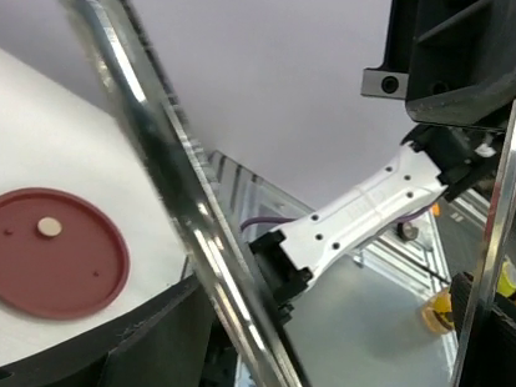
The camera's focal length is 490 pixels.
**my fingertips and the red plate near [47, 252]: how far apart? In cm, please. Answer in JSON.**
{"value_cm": 42.0}

